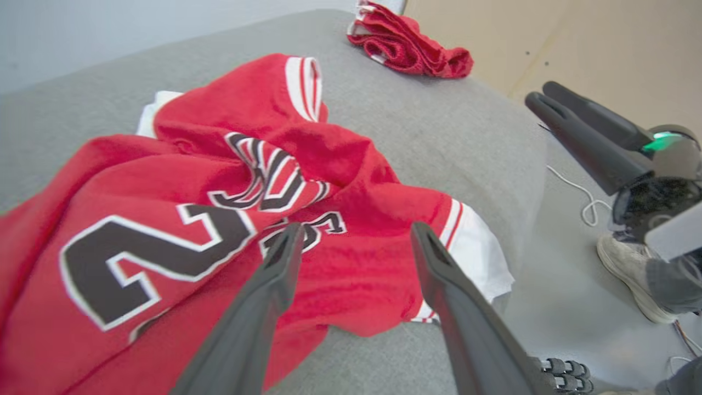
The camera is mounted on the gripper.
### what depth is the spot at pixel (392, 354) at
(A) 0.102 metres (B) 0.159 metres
(B) 0.159 metres

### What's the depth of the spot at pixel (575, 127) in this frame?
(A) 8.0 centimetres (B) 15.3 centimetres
(B) 15.3 centimetres

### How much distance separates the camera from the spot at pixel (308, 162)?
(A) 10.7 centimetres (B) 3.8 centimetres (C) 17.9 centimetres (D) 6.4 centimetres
(C) 17.9 centimetres

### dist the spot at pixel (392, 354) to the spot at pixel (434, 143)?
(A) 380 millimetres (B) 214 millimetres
(B) 214 millimetres

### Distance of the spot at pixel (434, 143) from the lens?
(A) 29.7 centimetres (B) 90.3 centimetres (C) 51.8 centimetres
(A) 29.7 centimetres

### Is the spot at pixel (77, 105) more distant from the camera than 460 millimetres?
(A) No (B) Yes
(A) No

